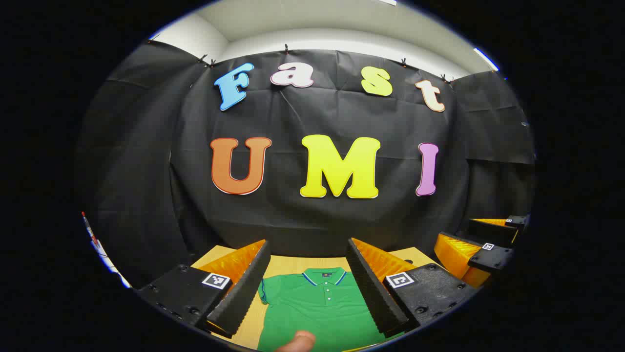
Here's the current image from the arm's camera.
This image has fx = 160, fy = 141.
> From the spot at pixel (273, 95), how far is the wooden table at (288, 266)? Use inches.
36.9 inches.
> Find the depth of the spot at pixel (287, 230). Use inches.
26.1 inches.
> What's the camera depth reading for the spot at pixel (262, 160)? Use inches.
26.5 inches.
> Give me the range from the camera to the wooden table at (288, 266). Use inches.
23.0 inches.
> Say the depth of the spot at pixel (280, 85). Use inches.
26.9 inches.
> distance from camera to the spot at pixel (274, 133)? Use inches.
26.7 inches.
